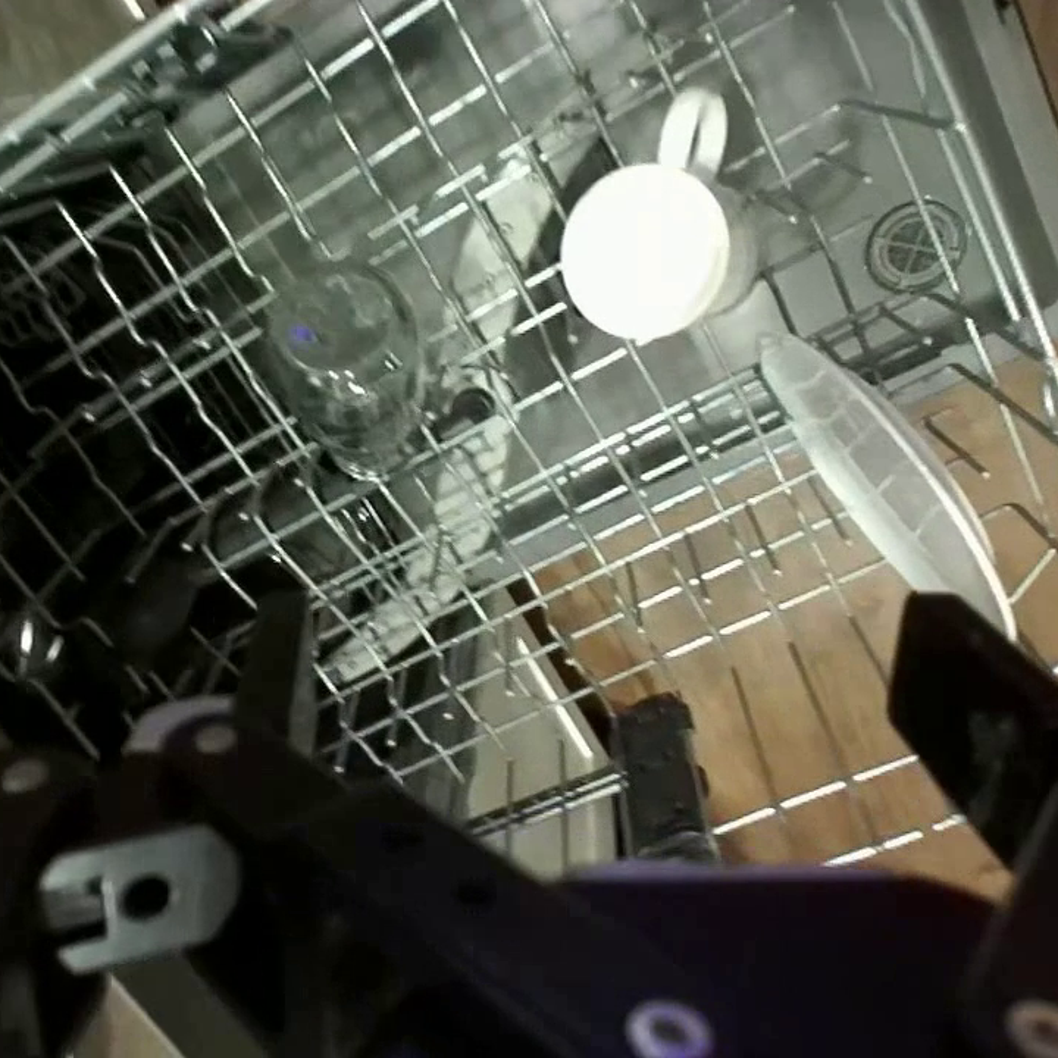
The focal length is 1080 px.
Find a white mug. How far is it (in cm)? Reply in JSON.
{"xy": [660, 252], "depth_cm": 51.1}
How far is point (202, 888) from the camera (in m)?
0.116
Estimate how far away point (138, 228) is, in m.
0.644
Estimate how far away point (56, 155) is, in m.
0.520
